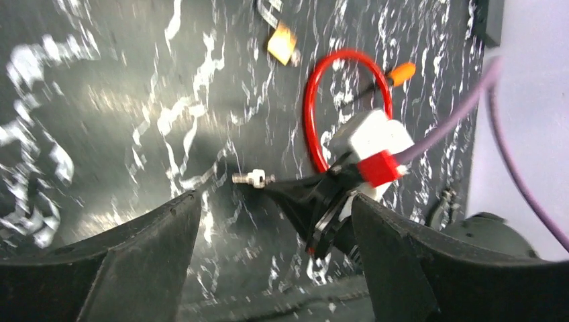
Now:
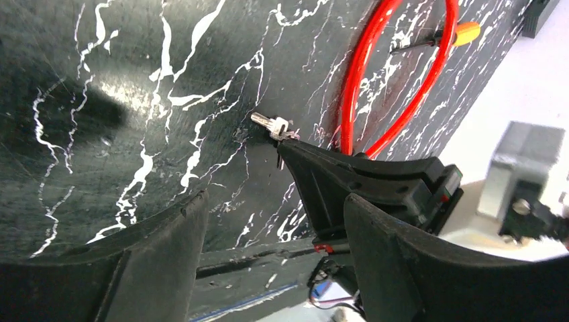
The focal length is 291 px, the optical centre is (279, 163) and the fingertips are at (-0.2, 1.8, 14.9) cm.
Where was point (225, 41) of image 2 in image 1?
[205, 144]
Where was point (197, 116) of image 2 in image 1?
[203, 193]
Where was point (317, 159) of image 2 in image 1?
[282, 189]
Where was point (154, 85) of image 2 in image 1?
[170, 180]
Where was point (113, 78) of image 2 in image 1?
[148, 184]
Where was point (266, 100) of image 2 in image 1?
[246, 168]
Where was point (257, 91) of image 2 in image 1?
[237, 164]
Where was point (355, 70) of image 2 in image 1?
[309, 131]
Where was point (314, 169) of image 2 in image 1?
[285, 198]
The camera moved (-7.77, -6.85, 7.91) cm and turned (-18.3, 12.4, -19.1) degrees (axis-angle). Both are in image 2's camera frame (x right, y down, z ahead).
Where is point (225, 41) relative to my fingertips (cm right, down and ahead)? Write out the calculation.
Match in image 1: (205, 144)
Lens distortion: small
Corrected for the turn = (205, 144) rotated by (18.3, -12.4, 19.1) degrees = (153, 0)
Disparity in x = 153 - 225 = -72 px
Pixels from centre = 153 - 279 = -126 px
Depth = (focal length × move right - pixels from centre × move ahead) / disparity = (291 × (-7.77) - (-126) × 7.91) / (-72) = (-2261.07 - (-996.66)) / (-72) = -1264.41 / (-72) = 17.6 cm
Right of the camera = (x - centre x) × depth / focal length = (225 - 279) × 17.6 / 291 = -3.3 cm
Down from the camera = (y - centre y) × depth / focal length = (41 - 163) × 17.6 / 291 = -7.4 cm
Offset = (right, down, depth) - fingertips = (-3.3, -7.4, 17.6) - (-0.2, 1.8, 14.9) = (-3.1, -9.2, 2.7) cm
Between the fingers? no
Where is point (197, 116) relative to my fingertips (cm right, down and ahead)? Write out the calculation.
Match in image 1: (203, 193)
Lens distortion: small
Corrected for the turn = (203, 193) rotated by (18.3, -12.4, 19.1) degrees = (137, 57)
Disparity in x = 137 - 197 = -60 px
Pixels from centre = 137 - 279 = -142 px
Depth = (focal length × move right - pixels from centre × move ahead) / disparity = (291 × (-7.77) - (-142) × 7.91) / (-60) = (-2261.07 - (-1123.22)) / (-60) = -1137.85 / (-60) = 19.0 cm
Right of the camera = (x - centre x) × depth / focal length = (197 - 279) × 19.0 / 291 = -5.4 cm
Down from the camera = (y - centre y) × depth / focal length = (116 - 163) × 19.0 / 291 = -3.1 cm
Offset = (right, down, depth) - fingertips = (-5.4, -3.1, 19.0) - (-0.2, 1.8, 14.9) = (-5.2, -4.9, 4.1) cm
Between the fingers? no
